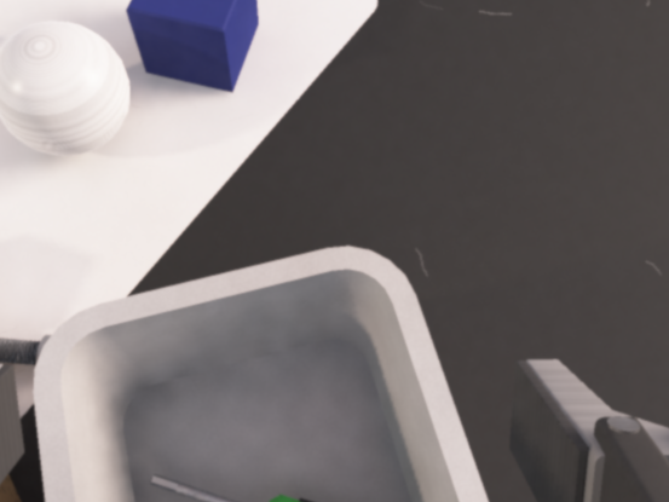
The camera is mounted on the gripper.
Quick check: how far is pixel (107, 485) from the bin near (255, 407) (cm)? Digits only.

6.8

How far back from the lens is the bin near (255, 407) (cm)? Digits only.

27.1

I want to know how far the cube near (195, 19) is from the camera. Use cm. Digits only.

29.5

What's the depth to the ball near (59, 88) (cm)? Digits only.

27.0

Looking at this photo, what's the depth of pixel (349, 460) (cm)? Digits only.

26.5

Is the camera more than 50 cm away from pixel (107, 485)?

no

